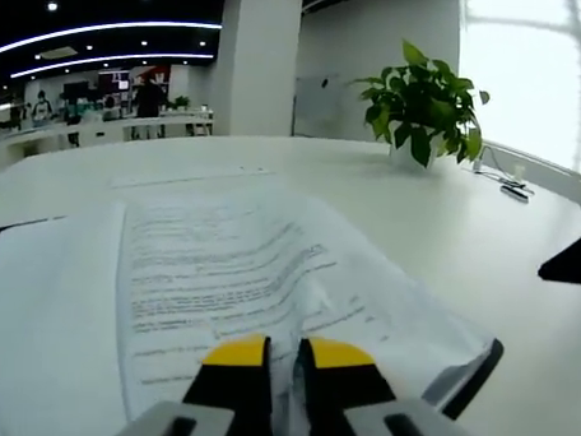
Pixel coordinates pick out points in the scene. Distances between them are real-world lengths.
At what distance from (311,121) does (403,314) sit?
3.490 m

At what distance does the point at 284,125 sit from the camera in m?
2.895

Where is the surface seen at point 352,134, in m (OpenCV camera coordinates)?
(0.699, -0.941, 2.873)

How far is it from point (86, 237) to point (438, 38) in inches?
113.46

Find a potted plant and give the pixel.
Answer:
(424, 107)

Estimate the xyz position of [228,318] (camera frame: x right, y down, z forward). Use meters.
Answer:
(-0.032, 0.052, 0.131)

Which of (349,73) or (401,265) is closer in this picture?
(401,265)

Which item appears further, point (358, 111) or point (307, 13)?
point (307, 13)

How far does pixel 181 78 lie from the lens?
557.6 cm

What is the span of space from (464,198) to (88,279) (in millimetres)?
604

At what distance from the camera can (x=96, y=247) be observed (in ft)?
0.575

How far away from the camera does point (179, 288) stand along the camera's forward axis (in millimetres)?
147

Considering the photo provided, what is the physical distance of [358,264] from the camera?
18.1 cm

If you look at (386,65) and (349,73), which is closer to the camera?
(386,65)

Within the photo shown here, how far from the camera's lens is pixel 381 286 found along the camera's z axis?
16.2 cm

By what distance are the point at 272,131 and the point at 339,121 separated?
821 millimetres

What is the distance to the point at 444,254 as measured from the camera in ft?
0.789

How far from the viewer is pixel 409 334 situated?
12.5 centimetres

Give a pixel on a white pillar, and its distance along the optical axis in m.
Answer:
(260, 52), 2.397 m
